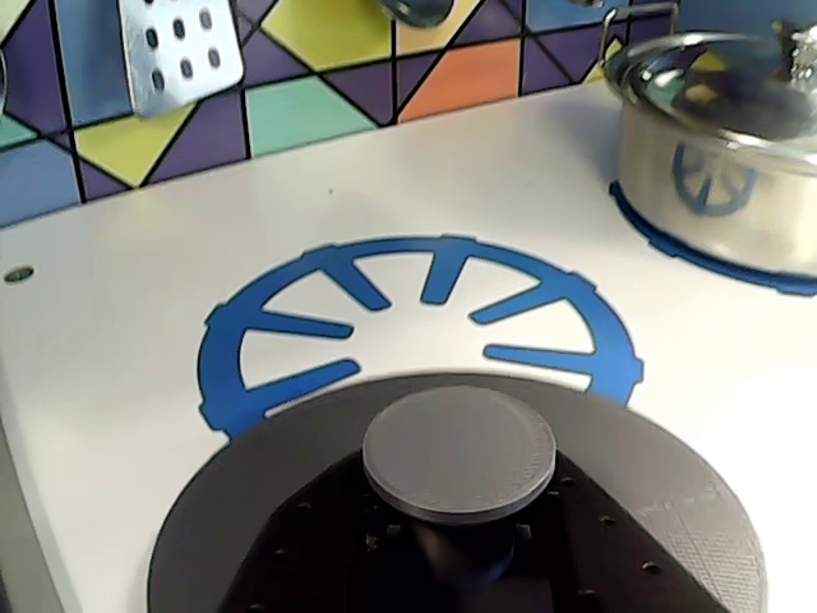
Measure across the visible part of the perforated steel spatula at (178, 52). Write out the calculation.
True size: about 3.1 cm
Edge pixels: (126, 60), (238, 45)
Size in pixels = sqrt((238 - 126)^2 + (60 - 45)^2) = 113 px
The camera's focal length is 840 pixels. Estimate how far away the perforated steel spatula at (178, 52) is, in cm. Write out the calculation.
Depth = focal length * true size / size in pixels = 840 * 3.1 / 113 = 23.0 cm
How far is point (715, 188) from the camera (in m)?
0.205
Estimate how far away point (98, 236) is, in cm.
23.0
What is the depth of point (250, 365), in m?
0.178
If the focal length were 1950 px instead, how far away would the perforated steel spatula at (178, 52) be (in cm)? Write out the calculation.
Depth = focal length * true size / size in pixels = 1950 * 3.1 / 113 = 53.5 cm
